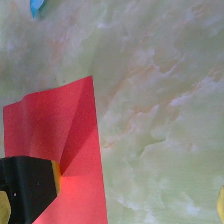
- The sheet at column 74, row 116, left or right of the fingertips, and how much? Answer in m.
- Best guess: 0.038m left.
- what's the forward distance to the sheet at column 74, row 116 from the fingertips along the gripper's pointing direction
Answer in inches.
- 5.4in.
